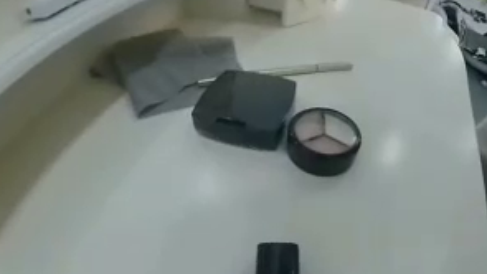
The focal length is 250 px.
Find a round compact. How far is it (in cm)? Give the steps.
Position in the image: (322, 136)
Opposite edges: (288, 141), (360, 141)
Apparent span = 360 - 288 = 72 px
Actual span ~ 4.8 cm
Depth = focal length * actual span / apparent span = 250 * 4.8 / 72 = 16.7 cm
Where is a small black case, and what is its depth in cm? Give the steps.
Position in the image: (241, 109)
Opposite edges: (202, 97), (286, 118)
Apparent span = sqrt((286 - 202)**2 + (118 - 97)**2) = 87 px
Actual span ~ 6.4 cm
Depth = focal length * actual span / apparent span = 250 * 6.4 / 87 = 18.4 cm
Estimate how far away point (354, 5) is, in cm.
39.0
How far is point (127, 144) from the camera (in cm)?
17.7
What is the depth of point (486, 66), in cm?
162.9
